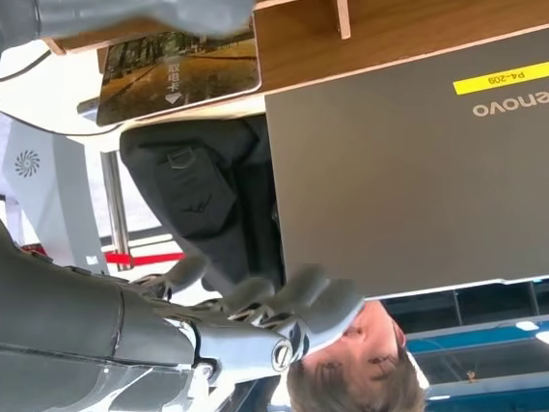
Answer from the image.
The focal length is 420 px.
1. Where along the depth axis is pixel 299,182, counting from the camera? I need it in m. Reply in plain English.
Along the camera's viewing axis, pixel 299,182 is 0.311 metres out.
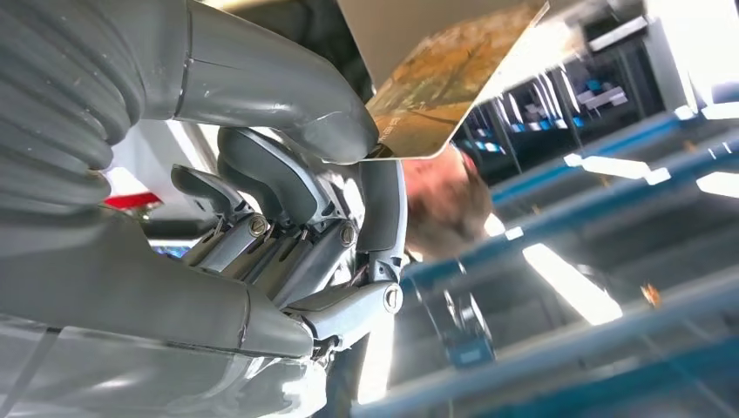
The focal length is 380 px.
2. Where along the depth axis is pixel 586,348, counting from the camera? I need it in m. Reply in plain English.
Along the camera's viewing axis, pixel 586,348 is 2.244 metres out.
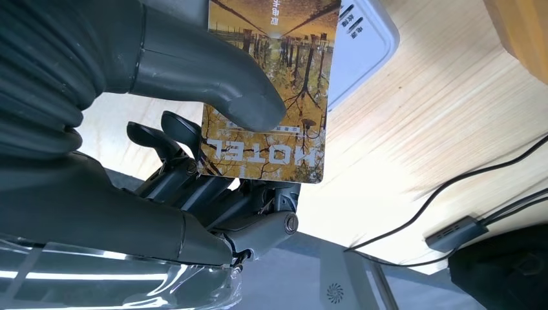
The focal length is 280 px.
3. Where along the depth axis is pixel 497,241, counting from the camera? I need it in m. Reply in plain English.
Along the camera's viewing axis, pixel 497,241 is 0.423 metres out.
